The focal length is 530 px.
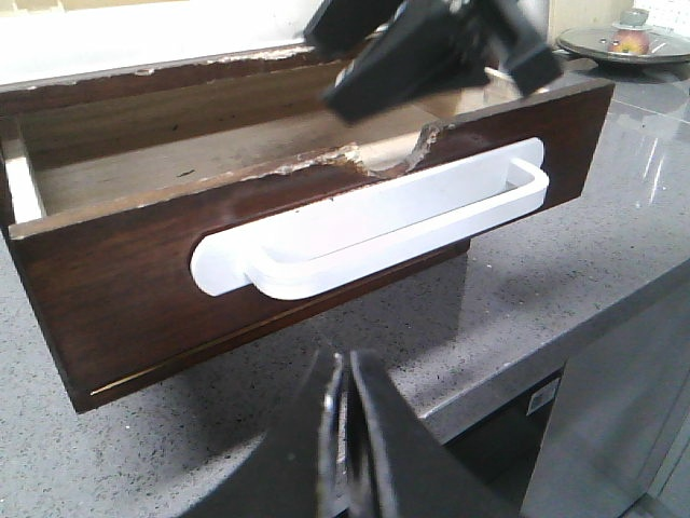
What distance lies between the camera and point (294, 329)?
0.42 meters

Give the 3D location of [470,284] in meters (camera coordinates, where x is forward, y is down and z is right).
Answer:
(0.467, 0.041, 0.110)

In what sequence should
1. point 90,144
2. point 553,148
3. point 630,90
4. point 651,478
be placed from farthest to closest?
point 651,478 > point 630,90 > point 90,144 > point 553,148

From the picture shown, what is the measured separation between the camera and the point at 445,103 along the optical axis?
45.0 centimetres

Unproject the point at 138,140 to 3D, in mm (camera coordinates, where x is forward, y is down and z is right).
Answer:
(411, -74, -159)

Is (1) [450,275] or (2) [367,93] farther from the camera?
(1) [450,275]

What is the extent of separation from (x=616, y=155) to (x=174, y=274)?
639mm

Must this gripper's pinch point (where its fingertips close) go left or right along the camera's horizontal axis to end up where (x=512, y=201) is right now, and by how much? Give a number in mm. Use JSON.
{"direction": "right", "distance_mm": 83}

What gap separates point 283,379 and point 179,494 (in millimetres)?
99

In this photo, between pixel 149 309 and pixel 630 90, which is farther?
pixel 630 90

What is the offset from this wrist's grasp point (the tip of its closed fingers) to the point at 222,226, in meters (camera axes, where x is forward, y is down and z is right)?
(0.105, -0.038, -0.051)

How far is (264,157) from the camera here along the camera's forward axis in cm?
39.1

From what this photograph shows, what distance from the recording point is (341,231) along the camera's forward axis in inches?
9.79

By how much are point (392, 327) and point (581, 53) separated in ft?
3.10

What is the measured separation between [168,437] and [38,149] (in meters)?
0.23

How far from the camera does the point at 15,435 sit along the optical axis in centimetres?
34.5

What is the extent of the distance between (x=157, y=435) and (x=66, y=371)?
0.15m

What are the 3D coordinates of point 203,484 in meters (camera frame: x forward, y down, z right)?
(0.315, 0.145, -0.084)

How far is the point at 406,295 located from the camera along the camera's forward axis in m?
0.46

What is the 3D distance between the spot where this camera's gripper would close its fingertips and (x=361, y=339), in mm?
300

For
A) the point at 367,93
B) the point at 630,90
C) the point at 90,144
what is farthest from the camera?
the point at 630,90

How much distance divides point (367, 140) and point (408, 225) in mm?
164

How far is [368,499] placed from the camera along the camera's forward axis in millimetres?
78

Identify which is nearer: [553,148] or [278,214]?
[278,214]

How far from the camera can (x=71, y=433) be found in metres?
0.35

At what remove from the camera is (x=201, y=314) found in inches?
9.34

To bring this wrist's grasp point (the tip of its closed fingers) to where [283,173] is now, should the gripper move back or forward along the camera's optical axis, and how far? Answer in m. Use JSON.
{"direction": "forward", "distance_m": 0.109}
